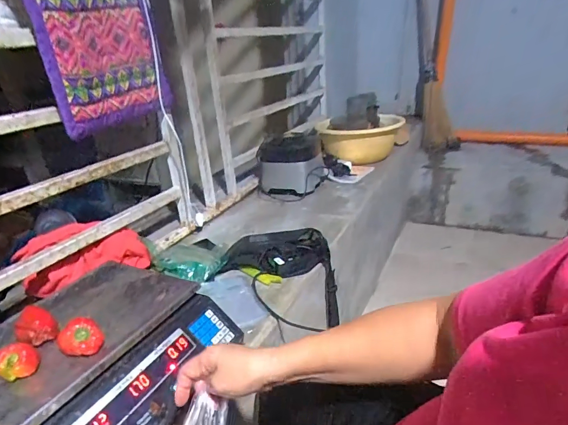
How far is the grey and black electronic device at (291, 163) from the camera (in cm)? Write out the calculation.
Opposite edges: (258, 164), (324, 164)
Physical size: about 22.8 cm
Apparent size = 324 - 258 = 66 px
Focal length: about 390 px
Depth = focal length * physical size / apparent size = 390 * 22.8 / 66 = 134.7 cm
